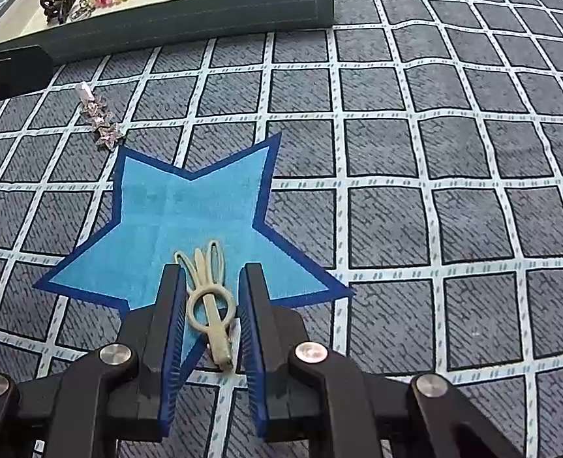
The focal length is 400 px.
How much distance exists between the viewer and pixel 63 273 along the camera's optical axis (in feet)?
0.54

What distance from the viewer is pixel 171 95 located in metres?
0.22

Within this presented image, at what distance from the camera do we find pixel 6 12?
0.880 ft

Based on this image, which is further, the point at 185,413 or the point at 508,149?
the point at 508,149

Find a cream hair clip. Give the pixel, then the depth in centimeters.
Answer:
(209,306), 15.2 centimeters

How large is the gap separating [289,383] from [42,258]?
14.8 cm

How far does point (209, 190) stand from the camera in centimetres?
18.2

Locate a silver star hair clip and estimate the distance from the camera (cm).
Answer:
(101, 118), 20.8 cm

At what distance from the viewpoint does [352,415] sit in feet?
0.23

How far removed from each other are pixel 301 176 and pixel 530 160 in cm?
12.2

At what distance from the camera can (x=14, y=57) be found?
0.12 metres

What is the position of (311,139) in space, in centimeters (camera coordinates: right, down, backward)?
(1.5, -4.3, -19.5)

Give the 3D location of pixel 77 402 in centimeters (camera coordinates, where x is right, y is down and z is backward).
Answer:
(-3.5, 3.3, -6.1)

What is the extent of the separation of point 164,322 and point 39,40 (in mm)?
252

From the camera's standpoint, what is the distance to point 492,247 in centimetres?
15.6

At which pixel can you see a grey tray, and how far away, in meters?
(194, 27), 0.235 meters

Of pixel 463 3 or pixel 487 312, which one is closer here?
pixel 487 312

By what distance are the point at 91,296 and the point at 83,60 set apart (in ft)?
0.62

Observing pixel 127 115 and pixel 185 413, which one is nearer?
pixel 185 413

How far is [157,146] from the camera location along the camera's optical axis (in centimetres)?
20.0
